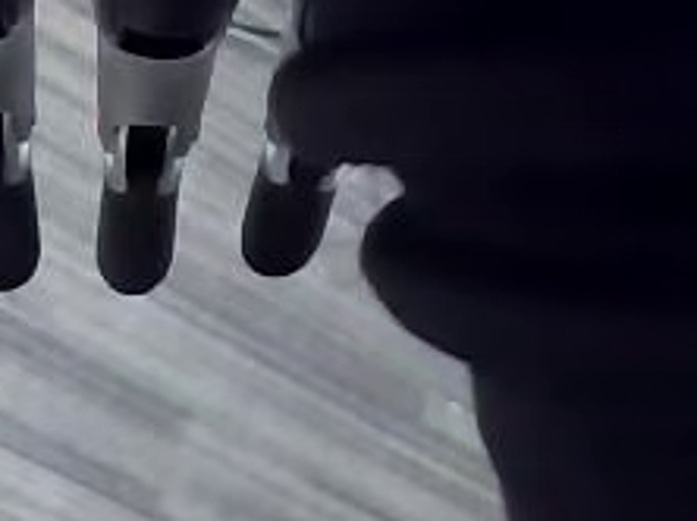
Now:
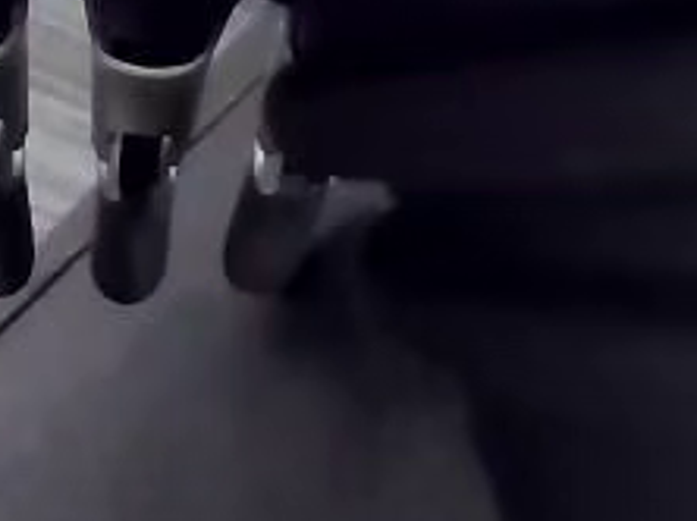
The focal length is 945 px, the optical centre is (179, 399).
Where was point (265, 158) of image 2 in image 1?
on the gripper
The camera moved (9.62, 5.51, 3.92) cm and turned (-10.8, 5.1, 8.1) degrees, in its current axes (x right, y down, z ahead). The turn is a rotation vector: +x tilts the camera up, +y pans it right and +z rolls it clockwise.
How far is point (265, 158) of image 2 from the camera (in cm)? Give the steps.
Same point in image 1: it moves with the camera, so can't triangulate
Depth: about 13.3 cm
